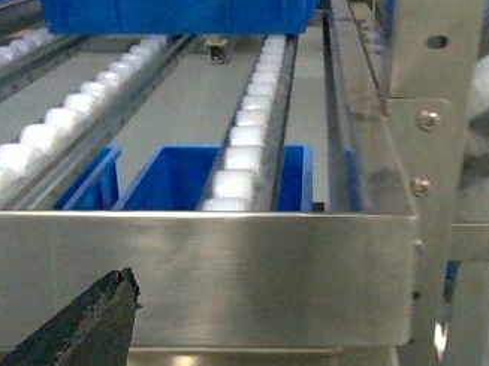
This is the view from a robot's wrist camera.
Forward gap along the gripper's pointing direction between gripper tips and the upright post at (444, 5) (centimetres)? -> around 24.2 cm
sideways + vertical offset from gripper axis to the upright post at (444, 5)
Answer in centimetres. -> right by 5.4 cm and down by 2.3 cm
